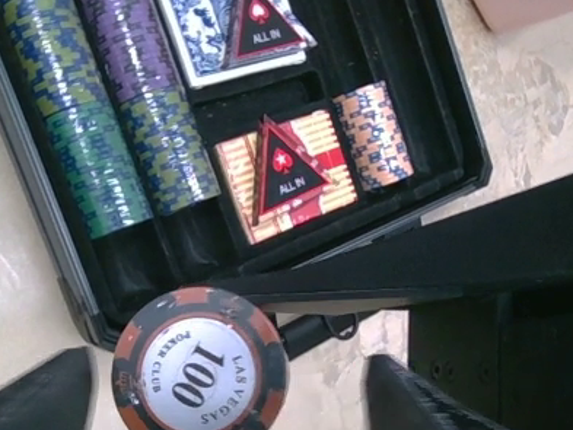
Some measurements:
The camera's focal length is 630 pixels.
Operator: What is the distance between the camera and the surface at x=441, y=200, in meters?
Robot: 0.451 meters.
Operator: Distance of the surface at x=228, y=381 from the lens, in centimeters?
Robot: 13.7 centimeters.
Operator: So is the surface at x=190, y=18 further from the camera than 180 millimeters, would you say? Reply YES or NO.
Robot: YES.
